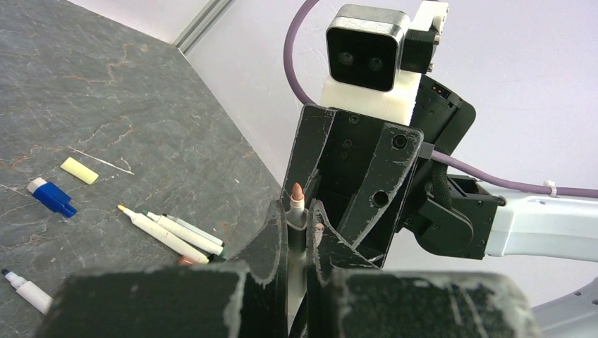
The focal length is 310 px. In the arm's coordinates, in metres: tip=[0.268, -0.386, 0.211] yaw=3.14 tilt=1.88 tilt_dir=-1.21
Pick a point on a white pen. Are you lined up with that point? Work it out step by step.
White pen: pixel (29, 291)
Where the gripper would land if lowered vertically: below the picture
Gap right in the picture ≈ -0.065 m
Gap up in the picture ≈ 0.028 m
Picture right, in the arm's axes = (cos(yaw), sin(yaw)) = (cos(3.14), sin(3.14)) = (-1.000, 0.002)
Picture up, in the arm's axes = (-sin(yaw), cos(yaw)) = (-0.002, -1.000)
Move = gap right × picture right + gap up × picture up = -0.065 × (-1.000, 0.002) + 0.028 × (-0.002, -1.000) = (0.065, -0.028) m
Target = tip + move = (0.268, -0.386) + (0.065, -0.028) = (0.333, -0.414) m
Distance to move = √(0.065² + (-0.028)²) = 0.071 m
Lined up (within 0.02 m)? 0.071 ≥ 0.02, so no
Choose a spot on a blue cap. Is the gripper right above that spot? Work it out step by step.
Blue cap: pixel (49, 193)
Where the gripper would land if lowered vertically: below the picture
Gap right in the picture ≈ -0.111 m
Gap up in the picture ≈ 0.096 m
Picture right, in the arm's axes = (cos(yaw), sin(yaw)) = (cos(3.14), sin(3.14)) = (-1.000, 0.002)
Picture up, in the arm's axes = (-sin(yaw), cos(yaw)) = (-0.002, -1.000)
Move = gap right × picture right + gap up × picture up = -0.111 × (-1.000, 0.002) + 0.096 × (-0.002, -1.000) = (0.111, -0.096) m
Target = tip + move = (0.268, -0.386) + (0.111, -0.096) = (0.379, -0.482) m
Distance to move = √(0.111² + (-0.096)²) = 0.147 m
Lined up (within 0.02 m)? 0.147 ≥ 0.02, so no
